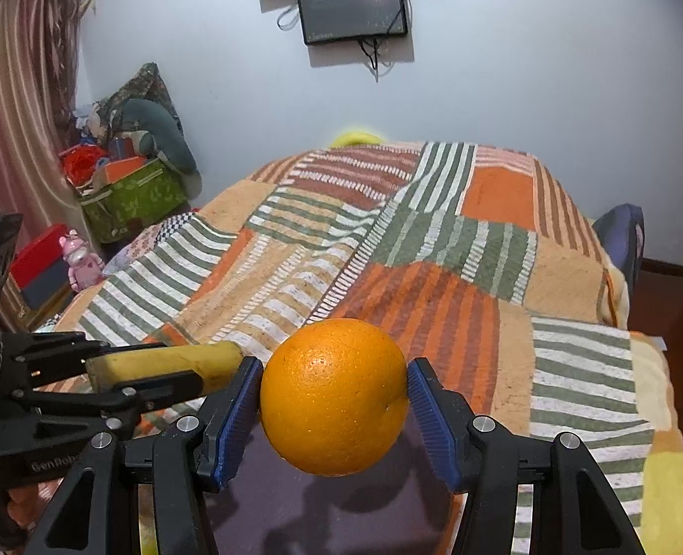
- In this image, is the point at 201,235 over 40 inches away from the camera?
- No.
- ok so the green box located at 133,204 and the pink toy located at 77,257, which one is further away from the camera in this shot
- The green box.
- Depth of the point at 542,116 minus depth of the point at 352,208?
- 17.8 inches.
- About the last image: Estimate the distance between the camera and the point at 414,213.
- 16.6 inches.
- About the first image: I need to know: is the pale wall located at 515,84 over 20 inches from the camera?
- Yes.
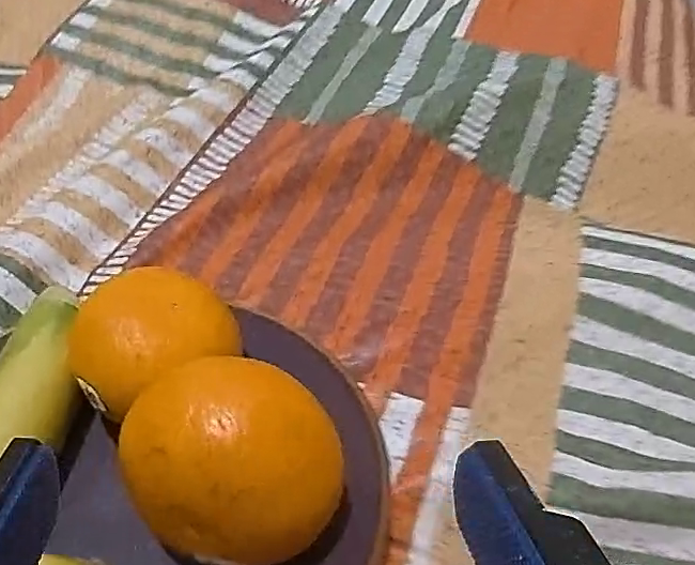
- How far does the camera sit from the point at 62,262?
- 11.8 inches.
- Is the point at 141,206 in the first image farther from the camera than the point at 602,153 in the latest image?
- Yes.
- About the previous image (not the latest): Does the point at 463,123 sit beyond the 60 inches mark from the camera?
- No.
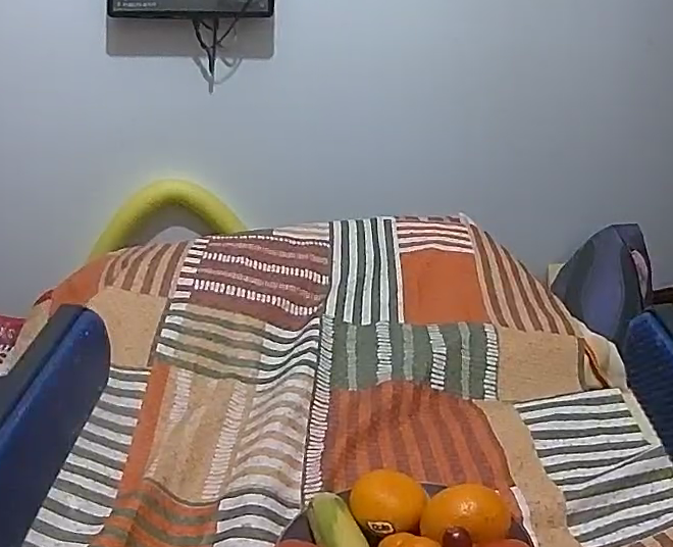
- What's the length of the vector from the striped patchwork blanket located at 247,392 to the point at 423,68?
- 44.1 inches.
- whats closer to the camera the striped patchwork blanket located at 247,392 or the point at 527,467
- The point at 527,467.
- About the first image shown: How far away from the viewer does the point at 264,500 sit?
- 6.3 inches.
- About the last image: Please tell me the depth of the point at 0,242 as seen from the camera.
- 58.7 inches.
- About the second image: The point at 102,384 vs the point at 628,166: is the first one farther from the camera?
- No.
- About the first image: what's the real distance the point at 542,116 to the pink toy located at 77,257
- 67.2 inches.
